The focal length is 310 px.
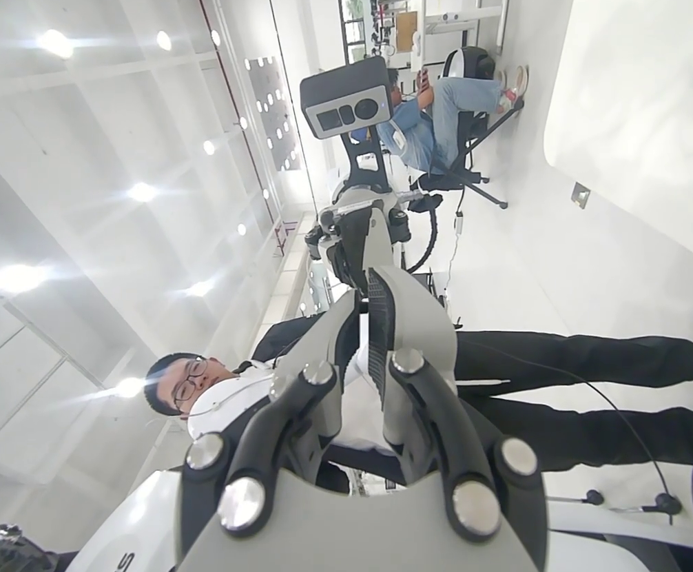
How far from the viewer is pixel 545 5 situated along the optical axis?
1.630 meters

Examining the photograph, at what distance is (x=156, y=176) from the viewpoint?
4.134 metres

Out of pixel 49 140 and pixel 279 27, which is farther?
pixel 279 27

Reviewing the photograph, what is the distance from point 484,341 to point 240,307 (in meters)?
5.035

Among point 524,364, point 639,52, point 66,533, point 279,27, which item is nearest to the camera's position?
point 639,52

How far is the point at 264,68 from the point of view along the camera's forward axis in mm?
5671

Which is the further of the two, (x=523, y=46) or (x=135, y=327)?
(x=135, y=327)

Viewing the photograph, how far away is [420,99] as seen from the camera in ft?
6.528

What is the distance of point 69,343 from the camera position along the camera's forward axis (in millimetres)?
3192

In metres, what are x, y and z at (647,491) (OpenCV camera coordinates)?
(1.134, 0.772, 1.094)

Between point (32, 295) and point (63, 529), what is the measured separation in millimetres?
2109

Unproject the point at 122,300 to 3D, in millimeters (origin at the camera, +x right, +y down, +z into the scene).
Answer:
(-2479, 159, 3542)

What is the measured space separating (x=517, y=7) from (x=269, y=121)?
5.152 m

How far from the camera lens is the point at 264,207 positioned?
254.10 inches

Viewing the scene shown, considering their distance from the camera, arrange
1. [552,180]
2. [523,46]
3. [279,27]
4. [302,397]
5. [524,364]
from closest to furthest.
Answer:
[302,397] < [524,364] < [552,180] < [523,46] < [279,27]

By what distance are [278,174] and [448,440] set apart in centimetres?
716.0

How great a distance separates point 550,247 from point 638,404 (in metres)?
0.913

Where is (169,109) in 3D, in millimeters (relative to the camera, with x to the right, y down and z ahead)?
(-2428, -2432, 4376)

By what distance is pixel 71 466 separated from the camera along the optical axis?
2973 millimetres

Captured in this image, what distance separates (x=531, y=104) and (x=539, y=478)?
2.415m

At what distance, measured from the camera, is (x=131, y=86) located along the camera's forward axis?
12.979 ft

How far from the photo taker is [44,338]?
2.994 m

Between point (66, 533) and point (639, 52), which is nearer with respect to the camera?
point (639, 52)
